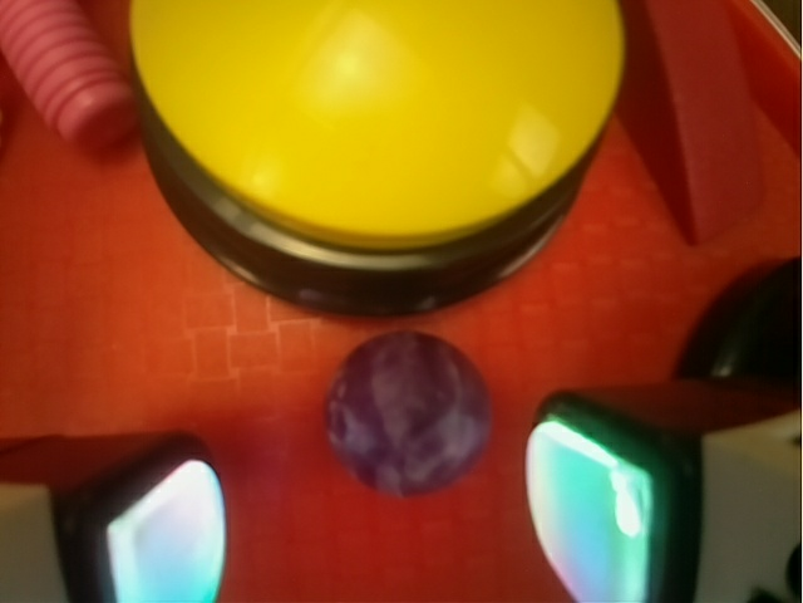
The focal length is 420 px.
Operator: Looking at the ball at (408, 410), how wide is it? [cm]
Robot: Around 2.5 cm.
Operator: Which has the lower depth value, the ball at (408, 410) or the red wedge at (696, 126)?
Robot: The ball.
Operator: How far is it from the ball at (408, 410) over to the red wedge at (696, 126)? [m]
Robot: Around 0.086 m.
